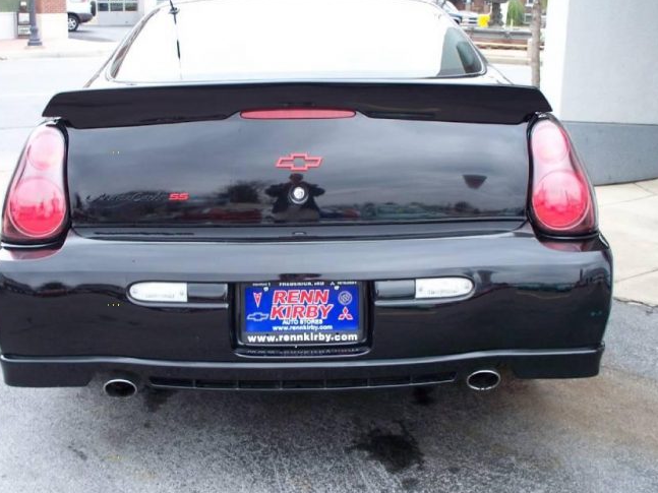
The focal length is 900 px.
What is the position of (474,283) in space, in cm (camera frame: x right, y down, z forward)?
(45, 11, 279)

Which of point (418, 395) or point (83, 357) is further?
point (418, 395)

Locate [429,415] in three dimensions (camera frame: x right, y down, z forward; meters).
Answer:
(0.40, 0.67, 3.57)

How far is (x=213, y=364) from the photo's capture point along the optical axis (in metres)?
2.81

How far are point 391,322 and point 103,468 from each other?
3.89 feet

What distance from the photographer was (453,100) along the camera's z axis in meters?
2.89

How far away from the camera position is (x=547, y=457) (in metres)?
3.23

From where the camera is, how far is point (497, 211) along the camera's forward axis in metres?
2.89

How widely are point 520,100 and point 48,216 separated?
5.15ft

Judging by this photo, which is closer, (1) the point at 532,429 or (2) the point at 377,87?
(2) the point at 377,87

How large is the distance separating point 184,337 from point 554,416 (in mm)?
1608

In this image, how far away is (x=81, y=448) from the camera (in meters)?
3.28

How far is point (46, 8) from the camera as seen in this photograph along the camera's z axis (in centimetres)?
2952

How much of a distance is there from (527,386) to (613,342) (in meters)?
0.73

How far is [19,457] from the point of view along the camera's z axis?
10.5 feet

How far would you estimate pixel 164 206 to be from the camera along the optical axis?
2833 mm

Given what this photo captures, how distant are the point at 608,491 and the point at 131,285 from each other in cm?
171

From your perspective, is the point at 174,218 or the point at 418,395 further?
the point at 418,395

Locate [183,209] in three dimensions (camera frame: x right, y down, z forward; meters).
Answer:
(-0.46, -0.12, 2.83)

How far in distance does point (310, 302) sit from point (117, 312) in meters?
0.60

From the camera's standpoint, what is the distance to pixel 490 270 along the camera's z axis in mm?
2795
